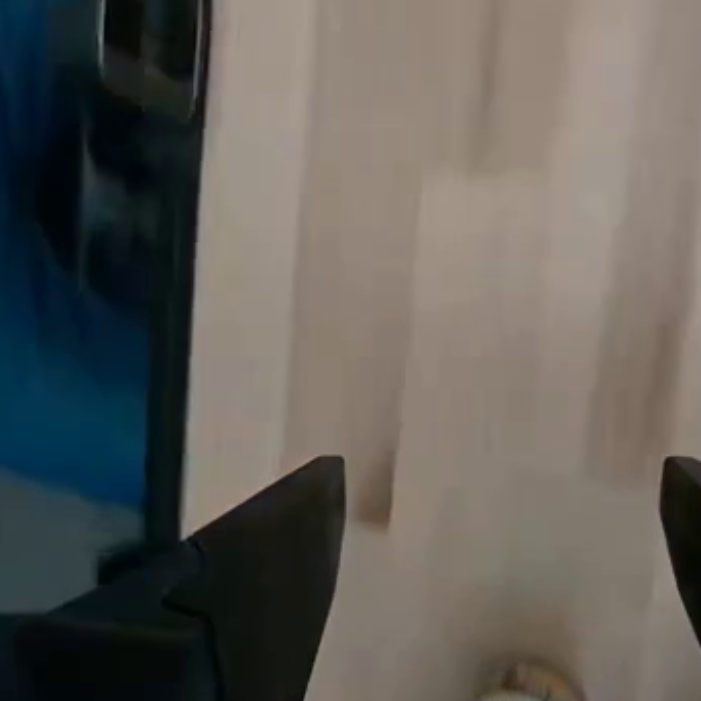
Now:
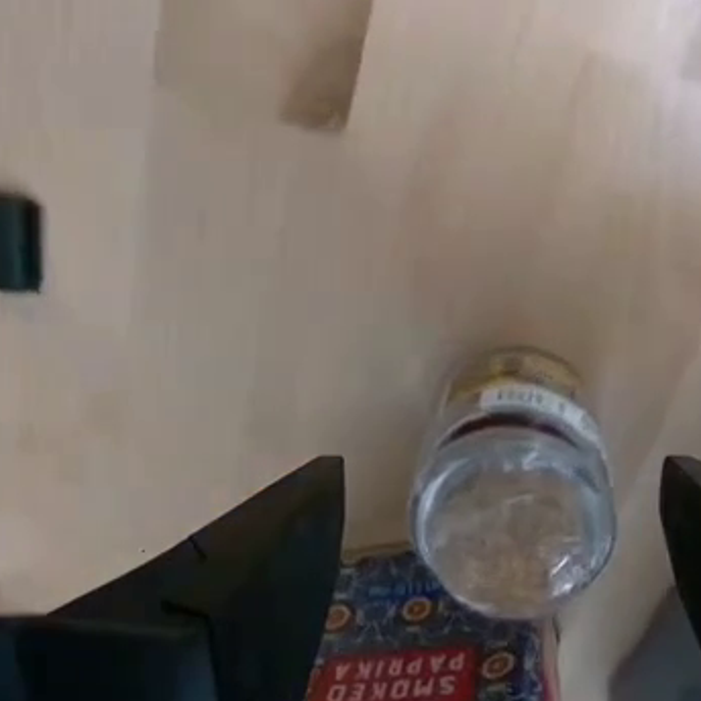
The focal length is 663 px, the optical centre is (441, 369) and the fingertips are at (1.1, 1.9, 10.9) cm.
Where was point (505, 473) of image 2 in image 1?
out of view
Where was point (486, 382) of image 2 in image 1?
[487, 692]
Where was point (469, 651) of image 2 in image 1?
out of view
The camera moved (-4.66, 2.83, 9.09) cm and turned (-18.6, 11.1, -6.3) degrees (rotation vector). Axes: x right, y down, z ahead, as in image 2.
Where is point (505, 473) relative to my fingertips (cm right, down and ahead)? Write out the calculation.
Same point in image 1: out of view, so can't triangulate
Depth by eye ≈ 12.0 cm
Right of the camera = (x − centre x) × depth ÷ focal length = (505 − 441) × 12.0 ÷ 663 = 1.2 cm
Down from the camera = (y − centre y) × depth ÷ focal length = (473 − 369) × 12.0 ÷ 663 = 1.9 cm
From the fingertips = (right, down, depth) − fingertips = (1.2, 1.9, 12.0) − (1.1, 1.9, 10.9) = (0.1, 0.0, 1.1) cm
Would the fingertips close on that exact spot? maybe
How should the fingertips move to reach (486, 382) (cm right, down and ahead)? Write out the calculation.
Same point in image 1: (487, 692)
Lens distortion: small
Without the rotation = (487, 692) rotated by (18.6, -11.1, 6.3) degrees = (337, 452)
Disparity in x = 337 − 486 = -149 px
Pixels from centre = 337 − 441 = -104 px
Depth = (focal length × move right − pixels from centre × move ahead) ÷ disparity = (663 × (-4.66) − (-104) × 9.09) ÷ (-149) = (-3089.58 − (-945.36)) ÷ (-149) = -2144.22 ÷ (-149) = 14.4 cm
Right of the camera = (x − centre x) × depth ÷ focal length = (486 − 441) × 14.4 ÷ 663 = 1.0 cm
Down from the camera = (y − centre y) × depth ÷ focal length = (382 − 369) × 14.4 ÷ 663 = 0.3 cm
From the fingertips = (right, down, depth) − fingertips = (1.0, 0.3, 14.4) − (1.1, 1.9, 10.9) = (-0.1, -1.6, 3.5) cm
Would the fingertips close on that exact spot? no
